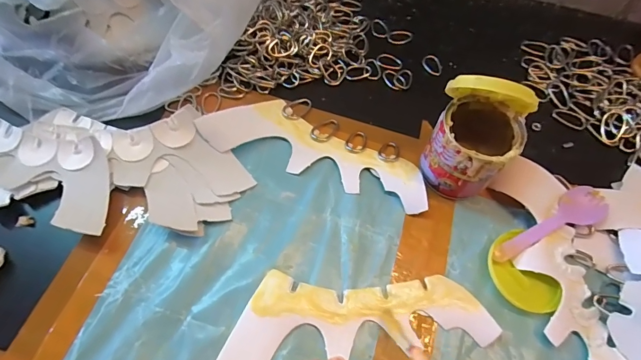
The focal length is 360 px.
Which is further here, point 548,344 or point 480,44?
point 480,44

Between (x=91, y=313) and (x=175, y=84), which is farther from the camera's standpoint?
(x=175, y=84)

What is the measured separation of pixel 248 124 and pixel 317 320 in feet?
0.61

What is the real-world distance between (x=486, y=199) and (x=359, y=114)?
14.8 centimetres

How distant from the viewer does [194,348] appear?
267mm

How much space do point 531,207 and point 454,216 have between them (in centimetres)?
6.3

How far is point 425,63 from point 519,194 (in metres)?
0.18

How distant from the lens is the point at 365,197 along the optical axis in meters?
0.33

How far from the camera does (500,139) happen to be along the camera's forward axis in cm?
30.7

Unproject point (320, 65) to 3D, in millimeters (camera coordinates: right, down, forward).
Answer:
(0, -123, 392)

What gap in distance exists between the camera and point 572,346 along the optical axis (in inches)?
10.90

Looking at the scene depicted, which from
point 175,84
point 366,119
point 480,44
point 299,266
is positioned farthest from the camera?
point 480,44

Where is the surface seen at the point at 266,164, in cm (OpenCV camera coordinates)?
(-5.1, -1.4, 34.2)

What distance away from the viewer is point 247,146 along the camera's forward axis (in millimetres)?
345

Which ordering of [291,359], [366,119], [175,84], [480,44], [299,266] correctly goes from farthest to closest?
[480,44], [366,119], [175,84], [299,266], [291,359]

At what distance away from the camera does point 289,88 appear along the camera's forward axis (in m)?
0.38

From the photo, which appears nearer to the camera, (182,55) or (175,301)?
(175,301)

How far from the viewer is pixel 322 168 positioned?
0.34 metres

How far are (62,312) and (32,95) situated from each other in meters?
0.20

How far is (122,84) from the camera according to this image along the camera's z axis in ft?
1.20

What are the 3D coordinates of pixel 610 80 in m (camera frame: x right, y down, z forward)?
(0.315, -0.108, 0.397)

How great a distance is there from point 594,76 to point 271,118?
356mm

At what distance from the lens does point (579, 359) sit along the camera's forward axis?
0.889 feet
